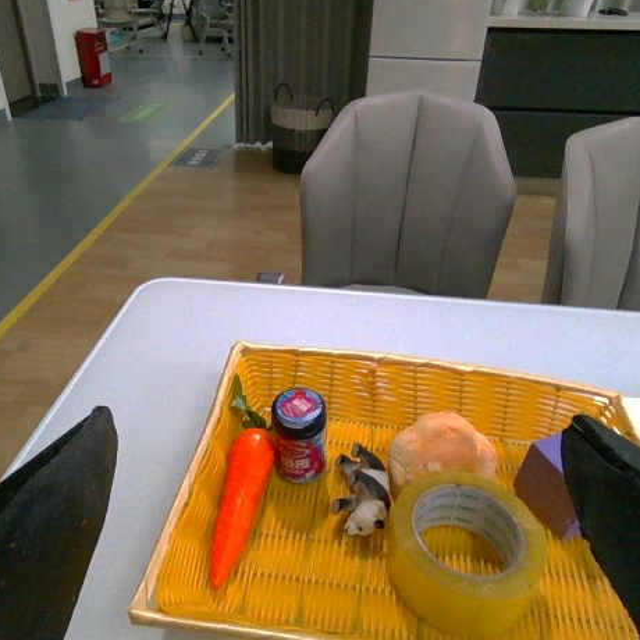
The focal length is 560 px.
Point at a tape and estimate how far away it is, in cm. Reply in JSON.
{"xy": [461, 604], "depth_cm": 36.3}
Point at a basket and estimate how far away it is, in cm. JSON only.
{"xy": [306, 580], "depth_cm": 41.8}
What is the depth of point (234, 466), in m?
0.473
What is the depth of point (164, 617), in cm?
33.6
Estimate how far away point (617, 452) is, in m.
0.085
